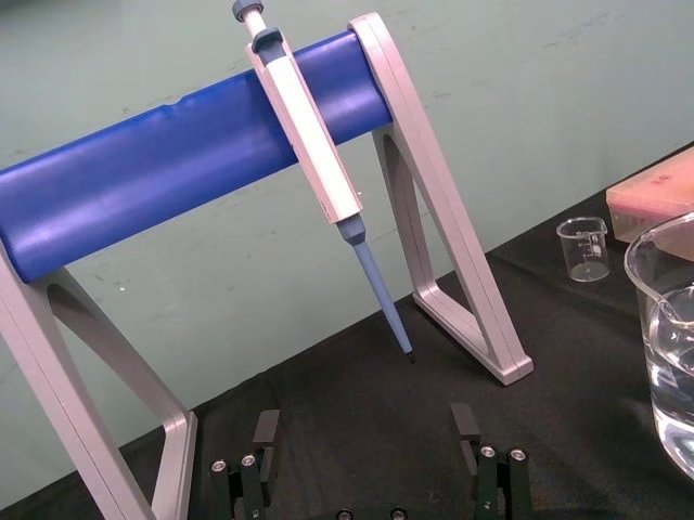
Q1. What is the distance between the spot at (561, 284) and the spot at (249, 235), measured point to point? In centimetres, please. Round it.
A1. That's roughly 45 cm.

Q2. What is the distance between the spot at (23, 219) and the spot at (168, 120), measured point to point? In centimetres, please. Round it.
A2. That's roughly 11 cm.

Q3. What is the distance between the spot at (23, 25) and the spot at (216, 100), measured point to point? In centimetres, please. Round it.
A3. That's roughly 43 cm.

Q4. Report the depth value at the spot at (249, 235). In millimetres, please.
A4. I'd say 661 mm.

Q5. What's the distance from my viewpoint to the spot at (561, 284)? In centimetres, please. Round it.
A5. Estimated at 37 cm.

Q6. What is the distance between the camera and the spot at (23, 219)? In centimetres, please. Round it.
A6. It's about 26 cm away.

